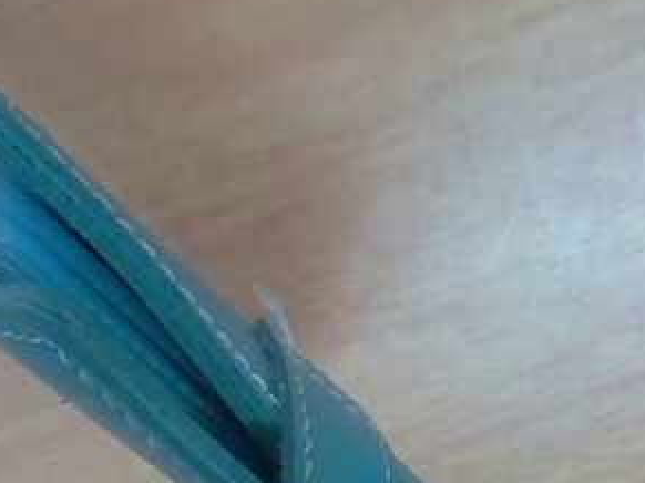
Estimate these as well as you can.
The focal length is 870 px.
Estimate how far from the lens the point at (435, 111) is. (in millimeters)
Somewhere near 180 millimeters.
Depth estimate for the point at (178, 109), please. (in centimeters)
About 17.6 centimeters.
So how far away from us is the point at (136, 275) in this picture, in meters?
Close to 0.096 meters.
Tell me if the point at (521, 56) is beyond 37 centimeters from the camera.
No.
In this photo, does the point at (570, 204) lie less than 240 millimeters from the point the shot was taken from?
Yes.
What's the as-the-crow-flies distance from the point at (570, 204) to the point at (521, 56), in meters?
About 0.034 meters.
